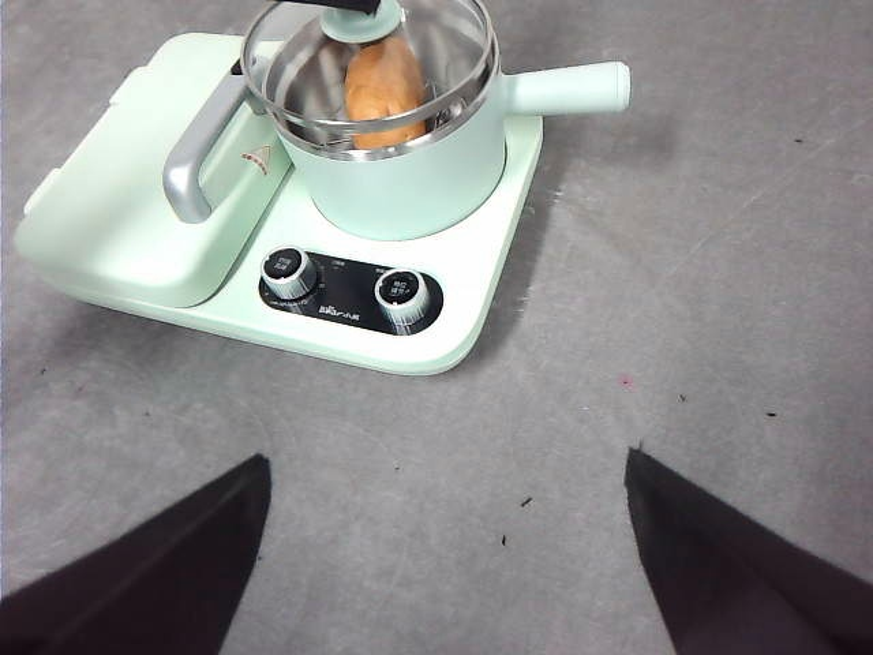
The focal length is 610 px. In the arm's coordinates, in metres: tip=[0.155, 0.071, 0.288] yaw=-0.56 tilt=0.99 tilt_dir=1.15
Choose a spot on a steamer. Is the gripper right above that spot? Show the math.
Steamer: pixel (403, 179)
Going straight down, the gripper lands at: (549, 650)
Gap right in the image ≈ -0.059 m
Gap up in the image ≈ 0.247 m
Image right, in the arm's axes = (cos(yaw), sin(yaw)) = (cos(-0.56), sin(-0.56)) = (0.847, -0.531)
Image up, in the arm's axes = (-sin(yaw), cos(yaw)) = (0.531, 0.847)
Move = gap right * image right + gap up * image up = -0.059 * (0.847, -0.531) + 0.247 * (0.531, 0.847) = (0.081, 0.241) m
Goal = tip + move = (0.155, 0.071) + (0.081, 0.241) = (0.236, 0.312) m
Distance to move = sqrt(0.081^2 + 0.241^2) = 0.254 m
Lined up (within 0.02 m)? 0.254 >= 0.02, so no
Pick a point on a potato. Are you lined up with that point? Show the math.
Potato: pixel (383, 85)
Going straight down, the gripper lands at: (549, 650)
Gap right in the image ≈ -0.065 m
Gap up in the image ≈ 0.297 m
Image right, in the arm's axes = (cos(yaw), sin(yaw)) = (cos(-0.56), sin(-0.56)) = (0.847, -0.531)
Image up, in the arm's axes = (-sin(yaw), cos(yaw)) = (0.531, 0.847)
Move = gap right * image right + gap up * image up = -0.065 * (0.847, -0.531) + 0.297 * (0.531, 0.847) = (0.103, 0.286) m
Goal = tip + move = (0.155, 0.071) + (0.103, 0.286) = (0.258, 0.357) m
Distance to move = sqrt(0.103^2 + 0.286^2) = 0.304 m
Lined up (within 0.02 m)? 0.304 >= 0.02, so no
